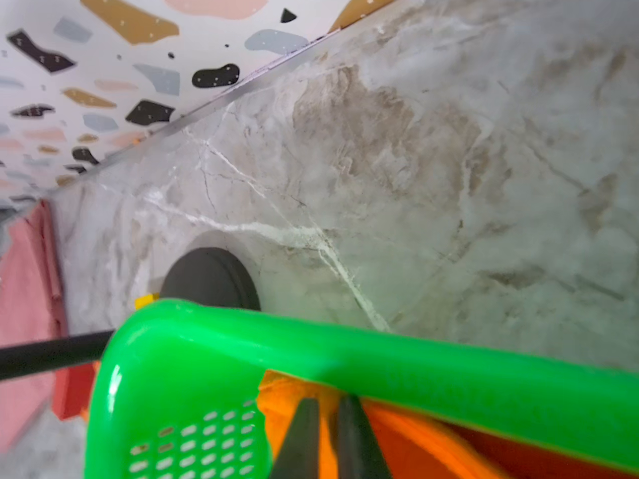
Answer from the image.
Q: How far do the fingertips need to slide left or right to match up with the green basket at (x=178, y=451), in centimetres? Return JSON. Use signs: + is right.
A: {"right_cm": -7.8}
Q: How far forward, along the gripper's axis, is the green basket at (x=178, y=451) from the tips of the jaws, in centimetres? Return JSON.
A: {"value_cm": 4.1}
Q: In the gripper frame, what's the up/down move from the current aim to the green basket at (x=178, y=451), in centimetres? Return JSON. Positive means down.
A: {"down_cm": 8.6}
